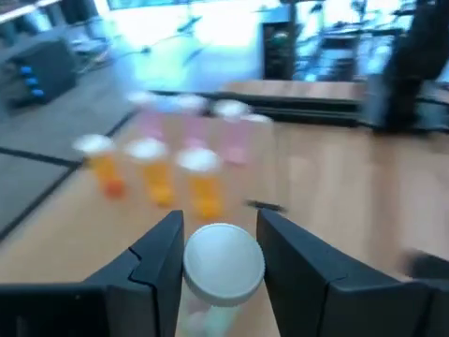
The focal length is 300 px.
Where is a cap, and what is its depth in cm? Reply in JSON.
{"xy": [224, 260], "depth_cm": 9.9}
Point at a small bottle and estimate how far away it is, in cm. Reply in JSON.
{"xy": [147, 150], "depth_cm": 25.3}
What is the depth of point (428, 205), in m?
0.41
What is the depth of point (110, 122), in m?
2.50
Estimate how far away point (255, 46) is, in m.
3.24
